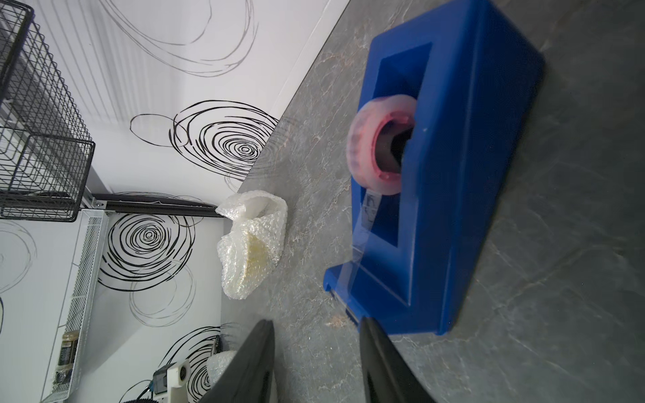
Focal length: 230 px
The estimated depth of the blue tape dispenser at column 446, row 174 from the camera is 10.0 cm.
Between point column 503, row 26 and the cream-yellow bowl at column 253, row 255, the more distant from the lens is the cream-yellow bowl at column 253, row 255.
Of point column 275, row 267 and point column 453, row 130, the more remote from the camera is point column 275, row 267.
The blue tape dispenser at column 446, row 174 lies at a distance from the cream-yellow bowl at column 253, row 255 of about 30.6 cm.
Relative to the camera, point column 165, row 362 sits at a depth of 72.3 cm.
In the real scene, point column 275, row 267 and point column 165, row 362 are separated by 65.6 cm, point to point.
